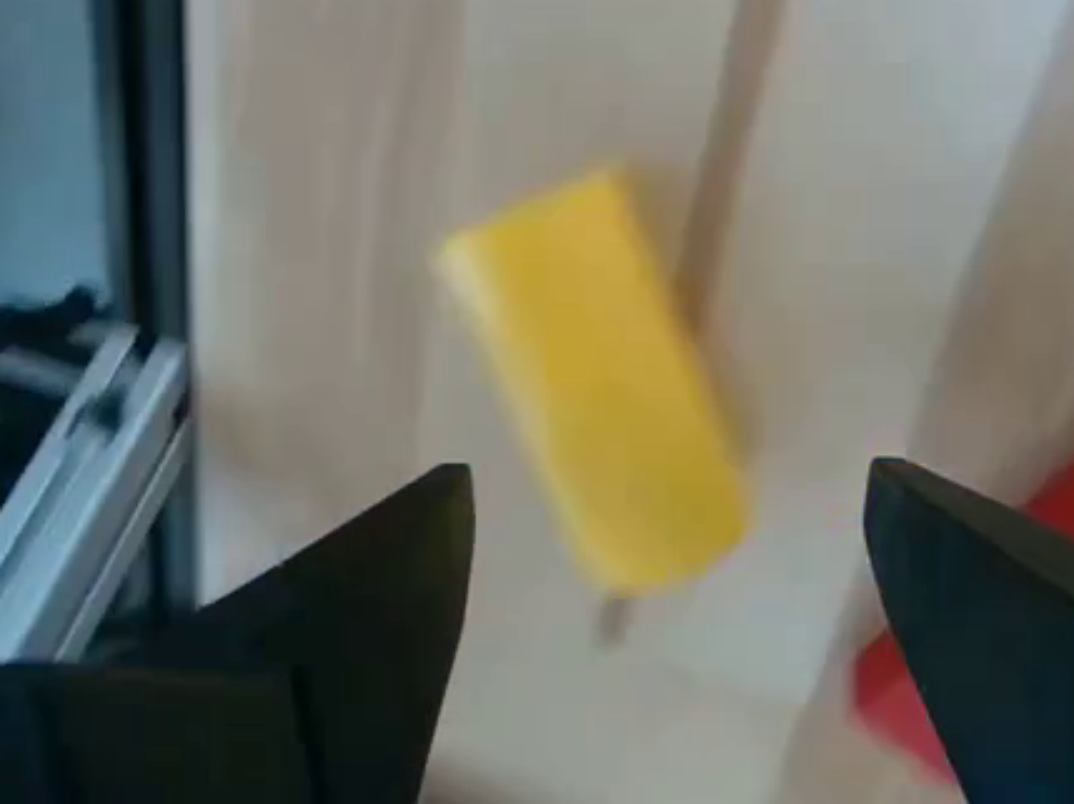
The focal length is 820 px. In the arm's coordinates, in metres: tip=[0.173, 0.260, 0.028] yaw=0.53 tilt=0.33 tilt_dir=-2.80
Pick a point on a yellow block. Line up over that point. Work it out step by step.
Yellow block: pixel (599, 379)
Where the gripper would land: (711, 431)
Gap right in the image ≈ -0.016 m
Gap up in the image ≈ 0.010 m
Image right, in the arm's axes = (cos(yaw), sin(yaw)) = (cos(0.53), sin(0.53)) = (0.863, 0.506)
Image up, in the arm's axes = (-sin(yaw), cos(yaw)) = (-0.506, 0.863)
Move = gap right × image right + gap up × image up = -0.016 × (0.863, 0.506) + 0.010 × (-0.506, 0.863) = (-0.019, 0.001) m
Target = tip + move = (0.173, 0.260) + (-0.019, 0.001) = (0.154, 0.261) m
Length of the move = √((-0.019)² + 0.001²) = 0.019 m
Already lined up (within 0.02 m)? 0.019 < 0.02, so yes
